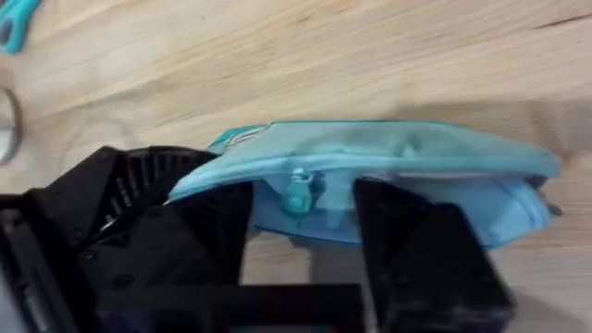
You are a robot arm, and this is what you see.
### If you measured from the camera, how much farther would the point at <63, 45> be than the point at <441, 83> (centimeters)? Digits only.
15.5

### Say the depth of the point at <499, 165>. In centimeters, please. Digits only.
18.0

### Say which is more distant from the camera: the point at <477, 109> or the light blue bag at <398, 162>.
point at <477, 109>

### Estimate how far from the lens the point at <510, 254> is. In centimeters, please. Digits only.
21.9

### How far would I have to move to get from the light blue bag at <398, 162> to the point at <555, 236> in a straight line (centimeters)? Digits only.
11.8

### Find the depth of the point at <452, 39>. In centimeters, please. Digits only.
23.2

